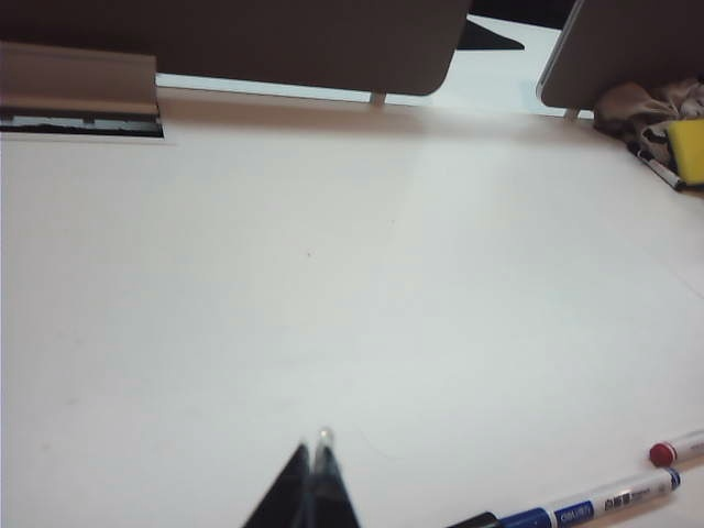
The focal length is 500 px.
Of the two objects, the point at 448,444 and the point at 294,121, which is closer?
the point at 448,444

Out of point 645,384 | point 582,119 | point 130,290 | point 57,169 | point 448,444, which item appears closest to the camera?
point 448,444

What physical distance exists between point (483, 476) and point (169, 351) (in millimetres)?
218

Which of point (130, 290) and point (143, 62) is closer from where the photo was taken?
point (130, 290)

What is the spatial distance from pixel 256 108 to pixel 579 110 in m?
0.609

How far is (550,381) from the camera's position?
0.392 meters

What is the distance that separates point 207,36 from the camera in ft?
1.997

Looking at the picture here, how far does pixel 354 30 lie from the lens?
2.193 feet

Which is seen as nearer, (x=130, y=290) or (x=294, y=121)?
(x=130, y=290)

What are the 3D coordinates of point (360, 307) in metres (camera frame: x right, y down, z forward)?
(-0.001, 0.035, 0.409)

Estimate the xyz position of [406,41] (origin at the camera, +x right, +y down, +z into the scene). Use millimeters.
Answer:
(64, -316, 708)

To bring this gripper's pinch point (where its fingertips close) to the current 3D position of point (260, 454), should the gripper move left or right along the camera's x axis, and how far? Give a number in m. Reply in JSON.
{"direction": "left", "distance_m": 0.049}

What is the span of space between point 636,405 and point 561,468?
0.105m

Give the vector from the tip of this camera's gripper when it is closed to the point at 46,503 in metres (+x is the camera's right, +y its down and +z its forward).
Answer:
(-0.146, 0.079, 0.151)

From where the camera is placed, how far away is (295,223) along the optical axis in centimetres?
48.0

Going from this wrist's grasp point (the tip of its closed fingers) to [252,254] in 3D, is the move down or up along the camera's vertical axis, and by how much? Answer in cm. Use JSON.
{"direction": "up", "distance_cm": 4.7}

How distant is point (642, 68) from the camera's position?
2.882 ft

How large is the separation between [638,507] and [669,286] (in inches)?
11.99

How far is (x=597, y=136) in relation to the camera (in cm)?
88.7

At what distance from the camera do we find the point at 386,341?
0.385 meters

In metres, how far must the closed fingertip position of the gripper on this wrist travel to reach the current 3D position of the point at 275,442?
0.220

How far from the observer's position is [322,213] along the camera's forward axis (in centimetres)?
50.5

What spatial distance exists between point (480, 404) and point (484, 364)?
0.040 meters

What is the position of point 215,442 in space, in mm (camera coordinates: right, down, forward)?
(-85, 103, 291)

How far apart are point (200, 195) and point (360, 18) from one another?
34.9 centimetres

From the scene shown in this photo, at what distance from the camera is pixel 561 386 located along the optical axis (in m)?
0.390

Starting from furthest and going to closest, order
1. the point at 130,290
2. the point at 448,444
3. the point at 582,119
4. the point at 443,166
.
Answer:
the point at 582,119, the point at 443,166, the point at 130,290, the point at 448,444
